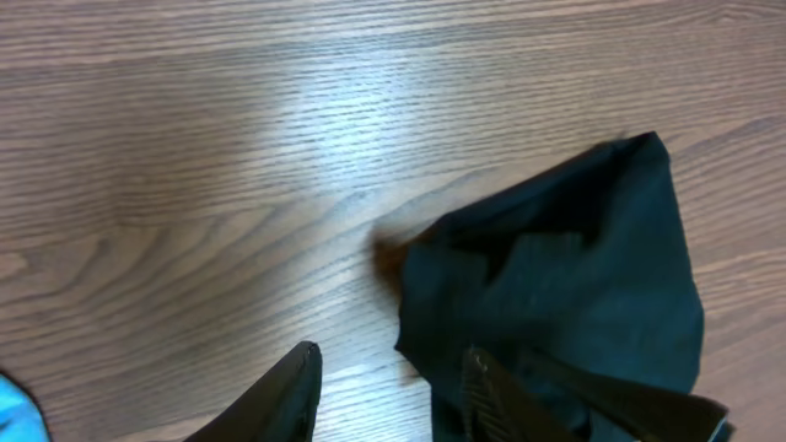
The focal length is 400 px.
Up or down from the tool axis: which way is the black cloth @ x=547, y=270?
Down
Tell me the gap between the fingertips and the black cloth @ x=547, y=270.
Around 0.217 m
